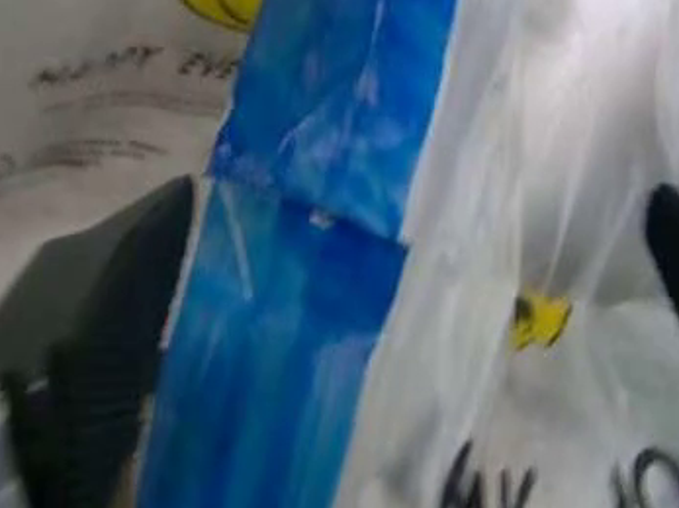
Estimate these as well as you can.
**Question:** Say which is nearer to the lens: the surface at (30, 96) or the surface at (6, 256).
**Answer:** The surface at (30, 96).

**Question:** Could you check if the surface at (6, 131) is closer to the camera than 73 cm? Yes or no?
**Answer:** yes

**Question:** From this vantage point, how far off is the surface at (171, 57) in cm?
**Answer:** Approximately 34.1 cm.

**Question:** Let me know the depth of the surface at (75, 28). Use cm.
**Answer:** It's about 29.5 cm away.

**Question:** How far apart, point to point, are the surface at (6, 131) and the surface at (6, 256) in cm?
**Answer:** Around 10.4 cm.

**Question:** Camera-to-surface at (18, 32) range in cm?
**Answer:** Its depth is about 28.3 cm.

**Question:** Along the viewing direction, how far away is the surface at (110, 47) in cm?
**Answer:** Its depth is about 31.4 cm.

